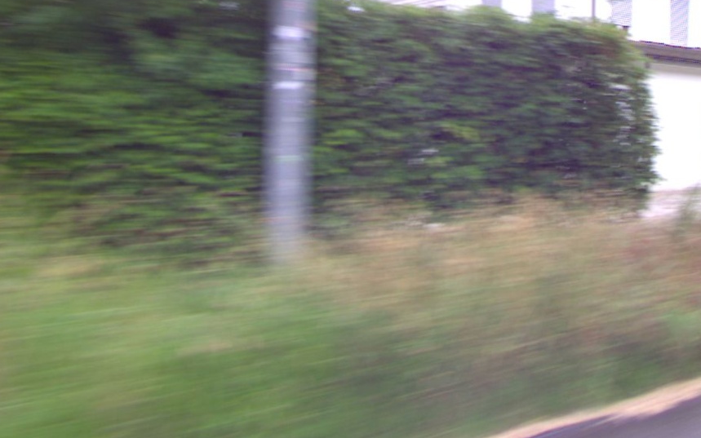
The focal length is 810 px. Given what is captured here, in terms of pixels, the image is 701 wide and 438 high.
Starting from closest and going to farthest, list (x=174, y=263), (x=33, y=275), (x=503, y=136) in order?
(x=33, y=275) < (x=174, y=263) < (x=503, y=136)

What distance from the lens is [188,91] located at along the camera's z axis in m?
7.41

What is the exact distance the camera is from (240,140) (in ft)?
25.4

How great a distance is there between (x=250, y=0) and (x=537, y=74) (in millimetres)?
5084

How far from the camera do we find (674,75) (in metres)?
20.0

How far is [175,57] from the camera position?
747 centimetres

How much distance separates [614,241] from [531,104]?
3.32 m

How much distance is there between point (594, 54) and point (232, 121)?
5.22 metres

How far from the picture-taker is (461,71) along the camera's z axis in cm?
891

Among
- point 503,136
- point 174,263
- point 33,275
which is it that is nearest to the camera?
point 33,275

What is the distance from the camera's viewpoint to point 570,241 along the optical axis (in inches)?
221

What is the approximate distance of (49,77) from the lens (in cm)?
701

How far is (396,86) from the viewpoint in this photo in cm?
848

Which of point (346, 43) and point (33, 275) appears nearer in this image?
point (33, 275)

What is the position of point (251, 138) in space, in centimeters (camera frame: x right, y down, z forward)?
(-92, -74, 775)

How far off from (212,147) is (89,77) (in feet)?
3.90

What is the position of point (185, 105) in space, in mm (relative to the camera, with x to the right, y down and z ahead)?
(-1492, -1011, 7585)

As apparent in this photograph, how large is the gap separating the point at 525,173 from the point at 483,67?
4.47 ft

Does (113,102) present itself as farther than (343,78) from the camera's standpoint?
No

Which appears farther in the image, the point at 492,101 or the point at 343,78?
the point at 492,101

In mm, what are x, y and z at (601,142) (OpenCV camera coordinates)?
(3183, -929, 9978)

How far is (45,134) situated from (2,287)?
1.27 m

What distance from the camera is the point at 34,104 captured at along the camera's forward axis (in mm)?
6775
